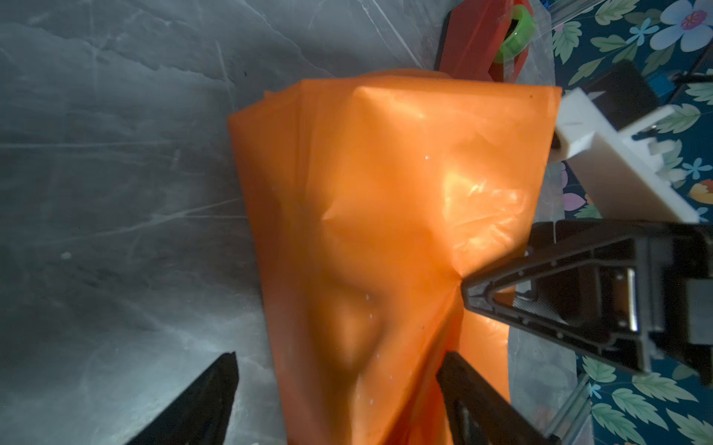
The 3D distance between the spot at pixel (312, 44) and the spot at pixel (488, 178) comes to 16 cm.
From the viewpoint of this photo, the spot at pixel (262, 324) is 15 cm away.
A string stretched from the lime-green roll seen at (519, 29) to the red plastic tape dispenser seen at (478, 38) would measure 3 cm.
The actual distance between the spot at pixel (262, 324) and the spot at pixel (344, 134) is close to 12 cm.
